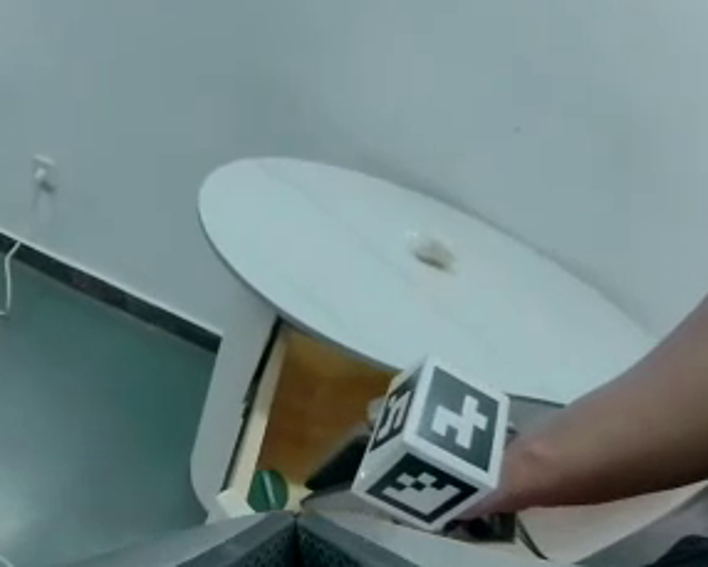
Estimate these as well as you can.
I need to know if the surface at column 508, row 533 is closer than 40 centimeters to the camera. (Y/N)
Y
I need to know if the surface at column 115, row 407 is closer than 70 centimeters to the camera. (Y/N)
N
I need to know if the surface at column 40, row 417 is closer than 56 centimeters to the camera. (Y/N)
N
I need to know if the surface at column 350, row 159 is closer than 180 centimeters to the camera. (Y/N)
Y
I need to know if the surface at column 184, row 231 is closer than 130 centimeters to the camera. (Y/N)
Y
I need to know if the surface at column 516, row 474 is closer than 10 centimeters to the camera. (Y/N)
N
